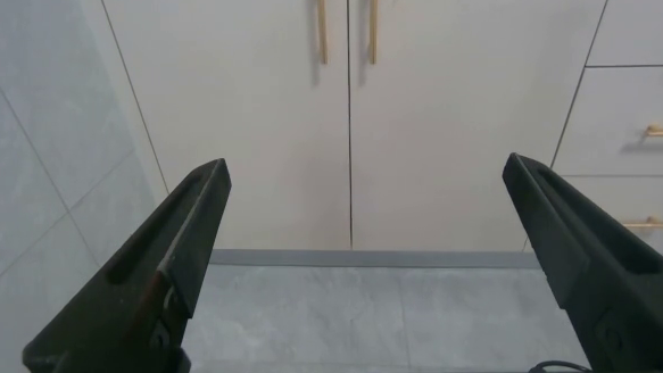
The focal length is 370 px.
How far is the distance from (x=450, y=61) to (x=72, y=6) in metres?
0.62

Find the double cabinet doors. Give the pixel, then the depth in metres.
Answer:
[349, 101], 0.686 metres

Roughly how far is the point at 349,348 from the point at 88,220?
1.952ft

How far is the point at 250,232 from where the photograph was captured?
901mm

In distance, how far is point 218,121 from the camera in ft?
2.37

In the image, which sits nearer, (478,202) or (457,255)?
(478,202)

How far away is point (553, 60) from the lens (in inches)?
24.53

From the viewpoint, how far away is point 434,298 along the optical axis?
3.049ft

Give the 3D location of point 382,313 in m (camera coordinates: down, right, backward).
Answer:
(0.313, 0.126, -0.910)

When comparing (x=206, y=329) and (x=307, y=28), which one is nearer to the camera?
(x=307, y=28)

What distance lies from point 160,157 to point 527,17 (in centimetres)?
72.9

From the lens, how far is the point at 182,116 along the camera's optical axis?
0.72 metres

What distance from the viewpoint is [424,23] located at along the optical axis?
1.959ft

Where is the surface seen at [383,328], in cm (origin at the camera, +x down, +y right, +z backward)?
(33.9, 12.6, -88.2)

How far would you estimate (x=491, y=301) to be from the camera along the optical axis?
914mm

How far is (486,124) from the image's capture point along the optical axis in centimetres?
69.9

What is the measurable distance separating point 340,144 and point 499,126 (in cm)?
31.0

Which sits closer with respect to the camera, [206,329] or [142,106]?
[142,106]
